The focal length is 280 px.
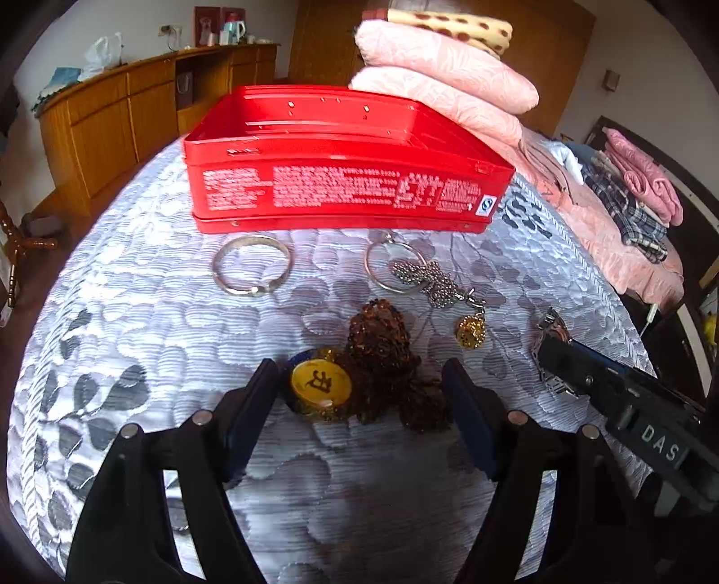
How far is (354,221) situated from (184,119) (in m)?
1.862

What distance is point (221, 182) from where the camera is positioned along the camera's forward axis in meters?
0.142

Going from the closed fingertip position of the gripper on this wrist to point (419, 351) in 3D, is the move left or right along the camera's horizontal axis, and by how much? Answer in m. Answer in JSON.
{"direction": "right", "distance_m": 0.030}

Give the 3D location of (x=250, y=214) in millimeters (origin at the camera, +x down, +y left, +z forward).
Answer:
(-53, 73, 166)

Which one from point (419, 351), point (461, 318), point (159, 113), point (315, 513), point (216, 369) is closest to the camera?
point (315, 513)

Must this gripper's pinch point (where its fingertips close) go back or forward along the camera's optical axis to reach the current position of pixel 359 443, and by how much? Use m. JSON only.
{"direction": "back", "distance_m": 0.025}

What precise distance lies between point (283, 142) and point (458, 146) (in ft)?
0.665

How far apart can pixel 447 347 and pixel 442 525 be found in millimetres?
95

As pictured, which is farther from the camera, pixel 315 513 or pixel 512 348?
pixel 512 348

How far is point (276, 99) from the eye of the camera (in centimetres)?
27.4

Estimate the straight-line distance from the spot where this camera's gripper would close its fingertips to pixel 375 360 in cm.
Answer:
1.2

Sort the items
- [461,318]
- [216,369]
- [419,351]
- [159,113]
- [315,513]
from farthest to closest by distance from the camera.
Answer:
1. [159,113]
2. [461,318]
3. [419,351]
4. [216,369]
5. [315,513]

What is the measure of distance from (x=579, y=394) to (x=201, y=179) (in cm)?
25.8

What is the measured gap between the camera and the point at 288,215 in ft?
0.567

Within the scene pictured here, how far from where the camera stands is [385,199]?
7.15 inches

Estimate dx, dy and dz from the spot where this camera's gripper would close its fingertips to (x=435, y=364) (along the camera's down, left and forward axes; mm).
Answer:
(1, -39, 8)

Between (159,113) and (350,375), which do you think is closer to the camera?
(350,375)

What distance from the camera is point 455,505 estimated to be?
91 mm

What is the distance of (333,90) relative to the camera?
0.285 meters

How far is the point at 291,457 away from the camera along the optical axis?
0.096 meters

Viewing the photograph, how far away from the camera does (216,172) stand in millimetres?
135

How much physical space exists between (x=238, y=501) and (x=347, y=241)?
165 mm

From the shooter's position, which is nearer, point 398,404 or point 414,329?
point 398,404

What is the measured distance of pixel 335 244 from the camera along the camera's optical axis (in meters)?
0.184

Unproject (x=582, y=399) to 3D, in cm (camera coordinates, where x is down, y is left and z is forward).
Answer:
(7.2, -15.3, 13.6)

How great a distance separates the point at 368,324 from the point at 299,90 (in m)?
0.319

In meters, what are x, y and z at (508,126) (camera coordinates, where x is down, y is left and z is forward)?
(-0.596, -0.517, 0.742)
